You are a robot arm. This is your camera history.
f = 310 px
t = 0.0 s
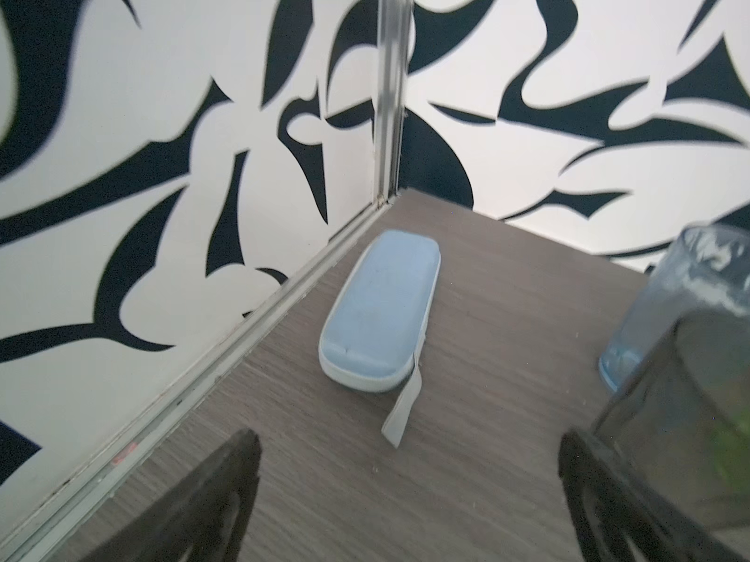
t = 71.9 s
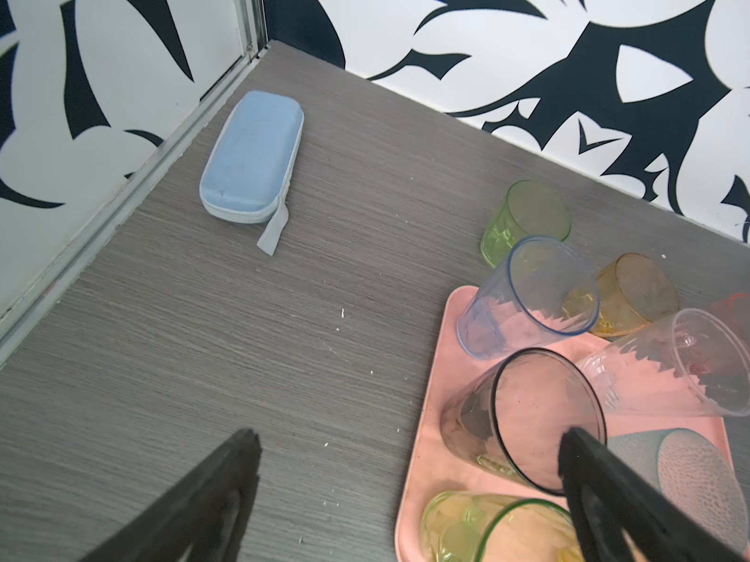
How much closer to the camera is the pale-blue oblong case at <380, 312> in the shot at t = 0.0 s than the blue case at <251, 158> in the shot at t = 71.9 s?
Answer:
3.2 inches
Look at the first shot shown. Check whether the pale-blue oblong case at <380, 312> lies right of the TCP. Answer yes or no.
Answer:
No
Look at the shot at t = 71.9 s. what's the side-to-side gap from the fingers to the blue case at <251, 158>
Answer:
6.8 inches to the left
